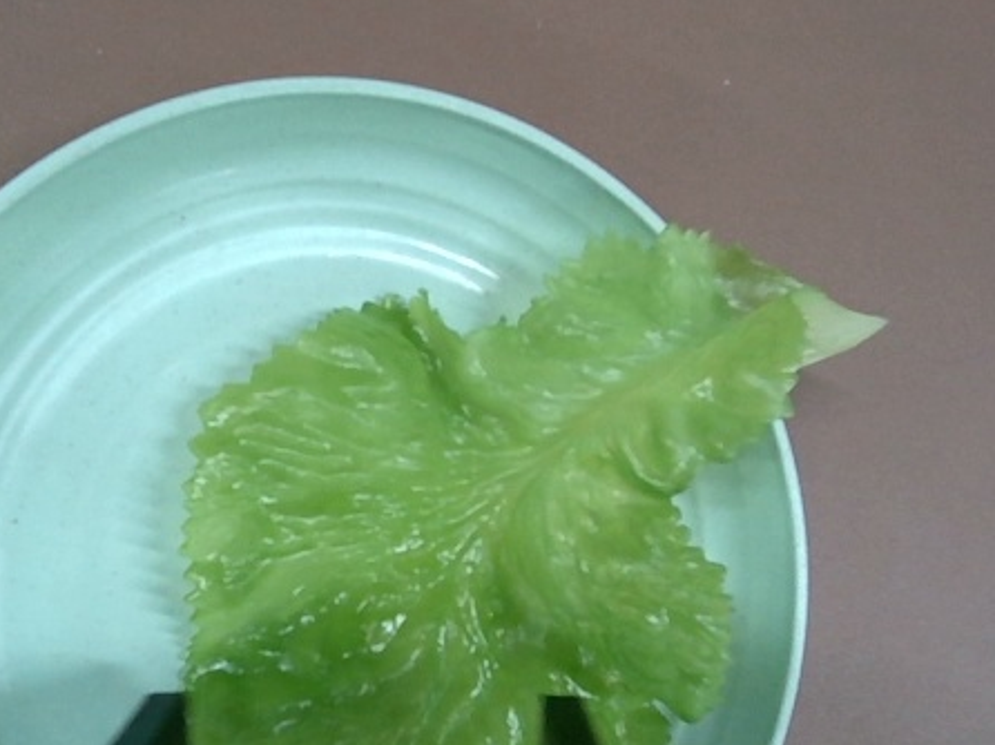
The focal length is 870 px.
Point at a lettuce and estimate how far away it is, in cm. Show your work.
Pixel: (467, 596)
Edges: (199, 423), (731, 654)
Apparent size = sqrt((731 - 199)**2 + (654 - 423)**2) = 580 px
Physical size ~ 11.2 cm
Distance = focal length * physical size / apparent size = 870 * 11.2 / 580 = 16.8 cm
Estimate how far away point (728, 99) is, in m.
0.227
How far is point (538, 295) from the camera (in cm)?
19.2
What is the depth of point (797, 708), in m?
0.219
